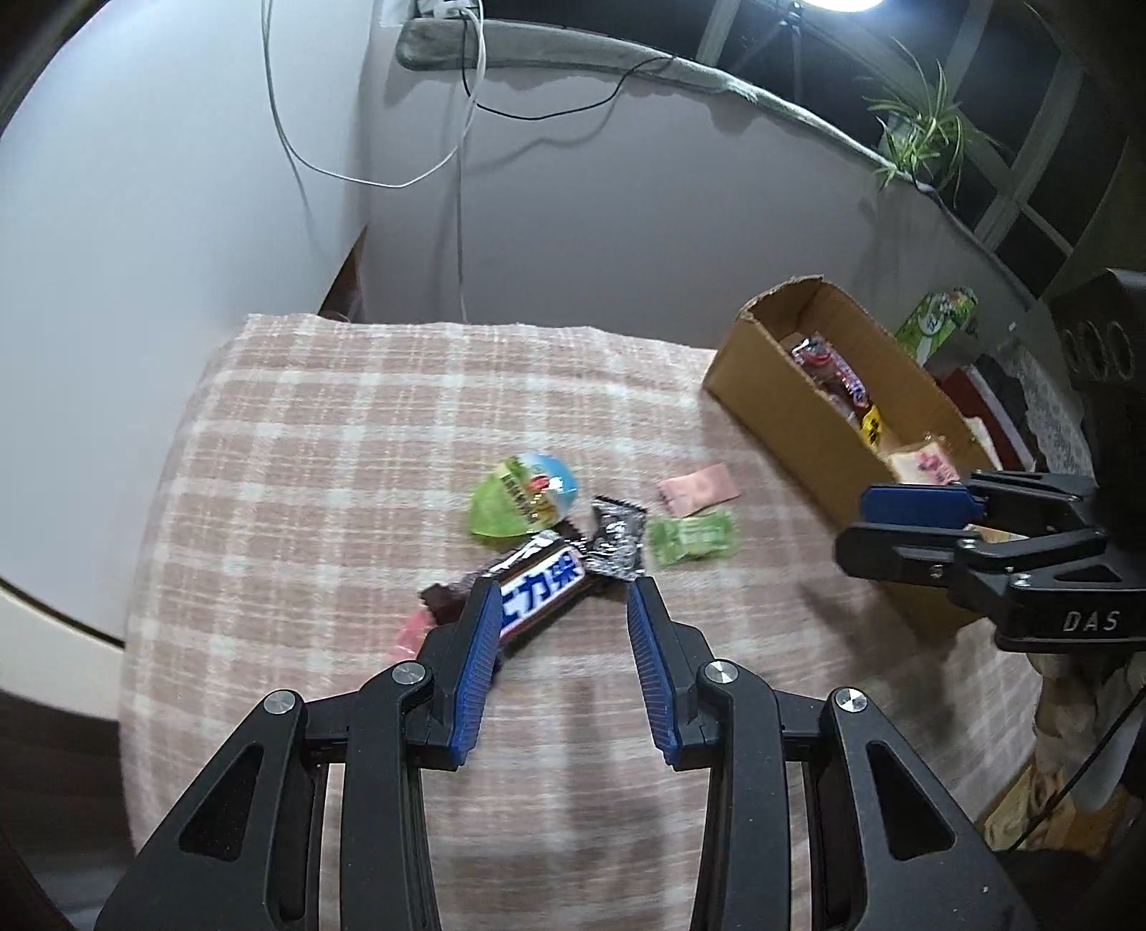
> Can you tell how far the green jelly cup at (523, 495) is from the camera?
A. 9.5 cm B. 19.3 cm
B
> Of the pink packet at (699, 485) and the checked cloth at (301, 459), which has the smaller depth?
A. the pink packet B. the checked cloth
B
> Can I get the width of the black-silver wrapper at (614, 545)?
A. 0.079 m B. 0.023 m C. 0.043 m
B
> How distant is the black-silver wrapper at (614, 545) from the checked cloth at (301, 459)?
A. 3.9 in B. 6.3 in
B
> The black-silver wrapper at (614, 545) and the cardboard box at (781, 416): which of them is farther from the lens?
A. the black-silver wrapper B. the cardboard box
B
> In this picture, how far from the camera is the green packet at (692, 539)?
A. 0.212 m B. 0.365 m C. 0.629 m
A
